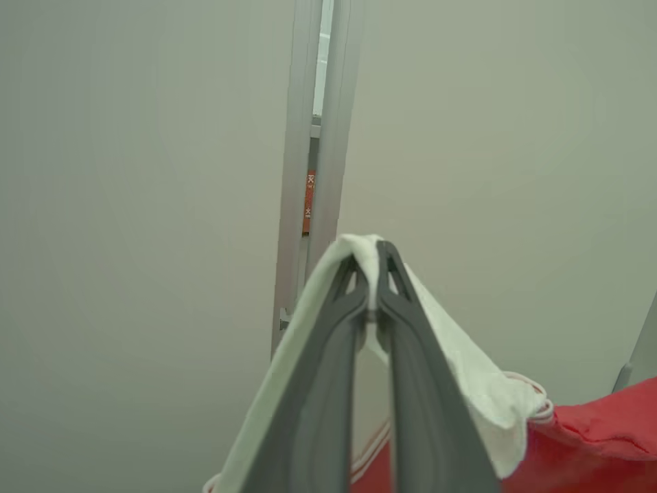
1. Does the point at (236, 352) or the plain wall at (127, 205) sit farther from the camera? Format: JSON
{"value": "point at (236, 352)"}
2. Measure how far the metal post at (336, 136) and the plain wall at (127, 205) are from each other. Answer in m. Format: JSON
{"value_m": 0.257}
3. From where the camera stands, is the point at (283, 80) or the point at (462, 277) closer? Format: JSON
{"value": "point at (283, 80)"}
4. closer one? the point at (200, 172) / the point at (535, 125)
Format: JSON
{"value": "point at (200, 172)"}
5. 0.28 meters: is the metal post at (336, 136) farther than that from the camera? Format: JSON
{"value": true}
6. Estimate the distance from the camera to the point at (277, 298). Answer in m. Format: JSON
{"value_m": 0.471}
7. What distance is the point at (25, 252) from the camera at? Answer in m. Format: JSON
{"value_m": 0.373}
